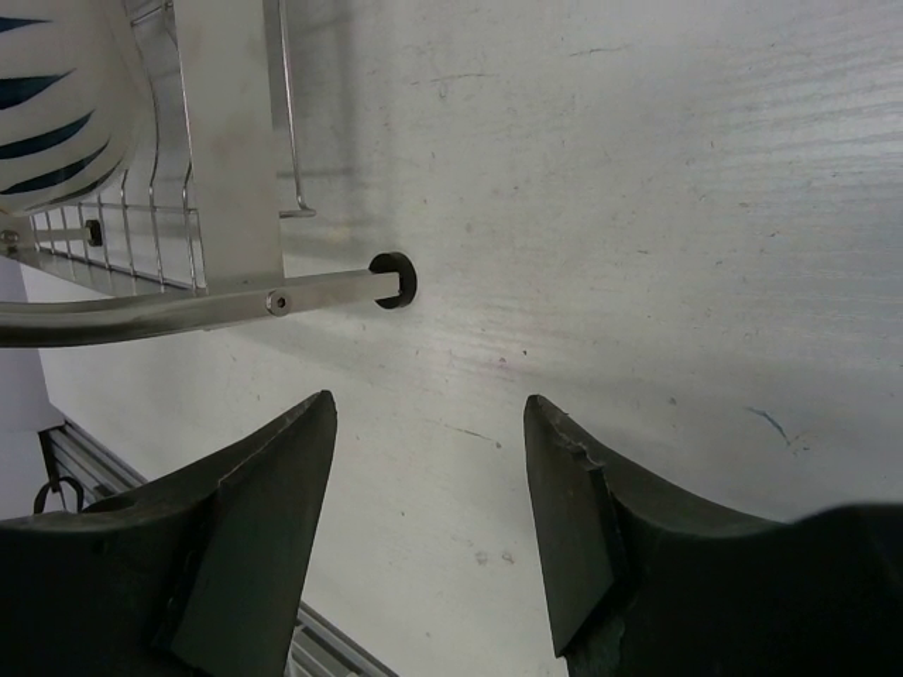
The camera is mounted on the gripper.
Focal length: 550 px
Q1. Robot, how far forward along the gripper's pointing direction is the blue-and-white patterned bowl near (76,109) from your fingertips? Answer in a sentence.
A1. The remaining forward travel before the fingers are even with the blue-and-white patterned bowl near (76,109) is 0.089 m.

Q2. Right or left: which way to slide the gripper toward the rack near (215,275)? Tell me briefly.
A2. Measured against the claw, the rack near (215,275) lies left.

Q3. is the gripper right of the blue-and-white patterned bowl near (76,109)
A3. yes

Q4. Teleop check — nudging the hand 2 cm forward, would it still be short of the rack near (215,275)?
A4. yes

